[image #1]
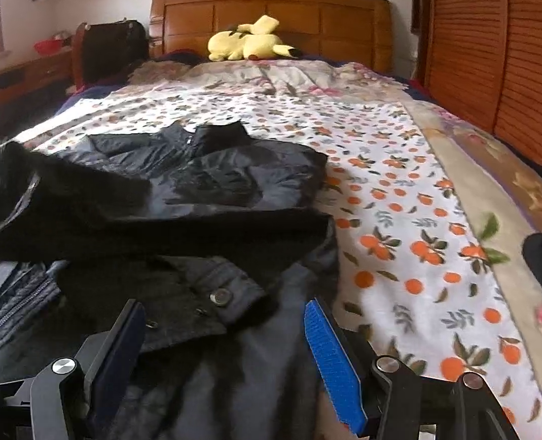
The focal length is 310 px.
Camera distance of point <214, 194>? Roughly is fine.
380 mm

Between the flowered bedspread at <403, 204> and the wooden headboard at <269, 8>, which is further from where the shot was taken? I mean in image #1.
The wooden headboard

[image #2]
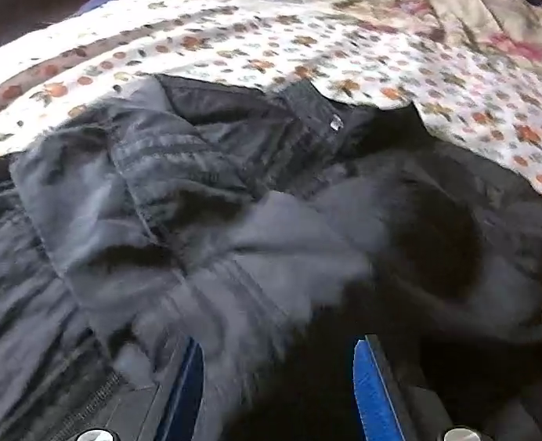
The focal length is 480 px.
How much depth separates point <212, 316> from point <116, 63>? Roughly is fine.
425 mm

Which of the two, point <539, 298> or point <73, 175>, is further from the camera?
Point <73, 175>

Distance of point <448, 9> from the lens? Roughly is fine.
1217 mm

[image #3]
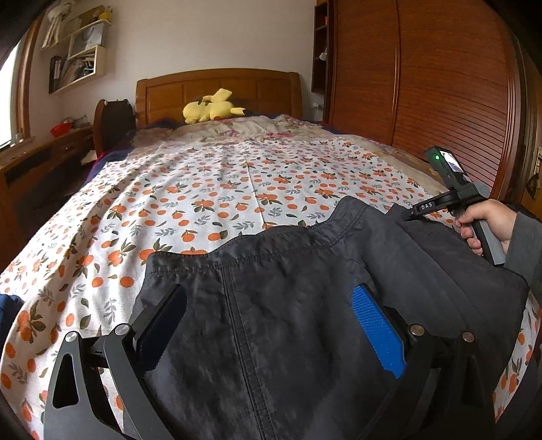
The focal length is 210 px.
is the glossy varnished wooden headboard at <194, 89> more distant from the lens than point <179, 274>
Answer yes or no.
Yes

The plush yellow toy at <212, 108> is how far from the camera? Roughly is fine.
1358 mm

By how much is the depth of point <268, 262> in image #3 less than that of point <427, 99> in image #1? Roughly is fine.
922 mm

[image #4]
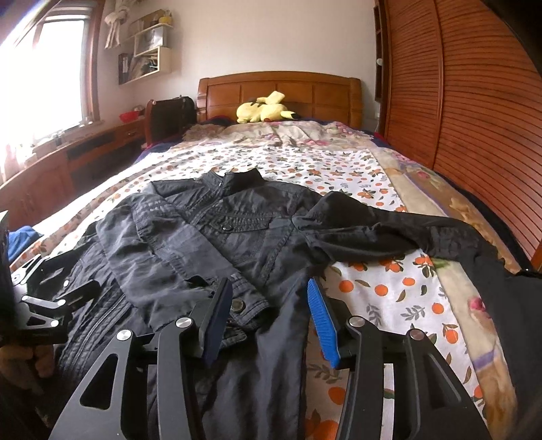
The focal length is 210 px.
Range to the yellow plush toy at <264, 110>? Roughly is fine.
1445 mm

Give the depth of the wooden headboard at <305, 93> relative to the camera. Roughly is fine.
1495 mm

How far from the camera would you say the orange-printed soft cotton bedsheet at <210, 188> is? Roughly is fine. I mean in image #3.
484 mm

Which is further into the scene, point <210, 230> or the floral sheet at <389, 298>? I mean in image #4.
Point <210, 230>

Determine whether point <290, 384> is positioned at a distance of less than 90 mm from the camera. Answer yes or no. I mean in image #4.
No

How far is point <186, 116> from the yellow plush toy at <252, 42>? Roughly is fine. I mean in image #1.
994 mm

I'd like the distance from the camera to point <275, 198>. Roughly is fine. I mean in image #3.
449 mm

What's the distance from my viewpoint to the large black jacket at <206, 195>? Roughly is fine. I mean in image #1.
374 mm

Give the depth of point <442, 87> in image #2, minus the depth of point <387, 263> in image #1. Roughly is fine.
401 mm

